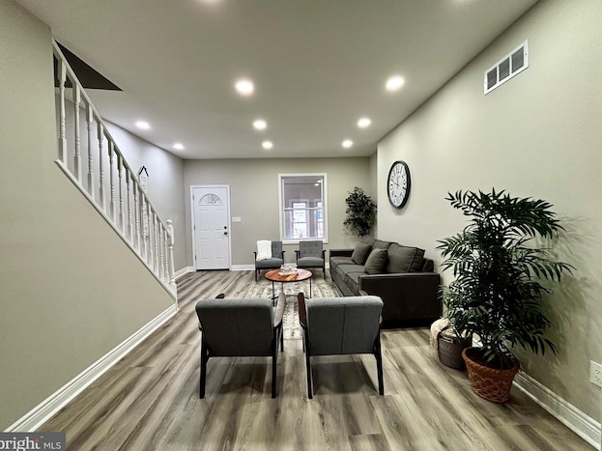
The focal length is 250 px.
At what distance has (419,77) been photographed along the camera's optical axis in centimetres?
265

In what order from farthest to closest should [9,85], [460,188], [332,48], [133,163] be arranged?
1. [133,163]
2. [460,188]
3. [332,48]
4. [9,85]

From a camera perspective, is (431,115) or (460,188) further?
(431,115)

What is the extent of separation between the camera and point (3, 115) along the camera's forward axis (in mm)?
1538

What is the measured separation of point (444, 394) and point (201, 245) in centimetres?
574

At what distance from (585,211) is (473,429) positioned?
1486mm

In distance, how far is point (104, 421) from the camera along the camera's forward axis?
168cm

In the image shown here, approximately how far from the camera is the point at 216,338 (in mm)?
1894

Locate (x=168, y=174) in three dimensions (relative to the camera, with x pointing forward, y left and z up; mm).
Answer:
(5489, 2904, 1124)

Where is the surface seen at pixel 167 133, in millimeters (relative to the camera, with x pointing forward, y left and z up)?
(4288, 2286, 1574)

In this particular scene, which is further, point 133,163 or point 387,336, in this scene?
point 133,163

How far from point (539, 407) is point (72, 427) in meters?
3.12

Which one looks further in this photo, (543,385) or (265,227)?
(265,227)

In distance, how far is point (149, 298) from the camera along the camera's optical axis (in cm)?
299

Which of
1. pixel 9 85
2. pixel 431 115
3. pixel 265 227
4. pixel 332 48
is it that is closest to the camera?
pixel 9 85

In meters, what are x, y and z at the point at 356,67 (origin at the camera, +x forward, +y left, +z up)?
(2.42, -0.53, 1.53)

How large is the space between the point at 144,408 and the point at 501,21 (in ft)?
12.8

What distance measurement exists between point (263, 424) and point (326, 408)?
17.3 inches

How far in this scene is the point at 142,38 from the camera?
200cm

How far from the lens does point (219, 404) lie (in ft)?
5.99

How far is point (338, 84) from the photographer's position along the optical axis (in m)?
2.74

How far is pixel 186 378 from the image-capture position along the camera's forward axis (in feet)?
7.02

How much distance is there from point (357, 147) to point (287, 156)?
1.70 metres
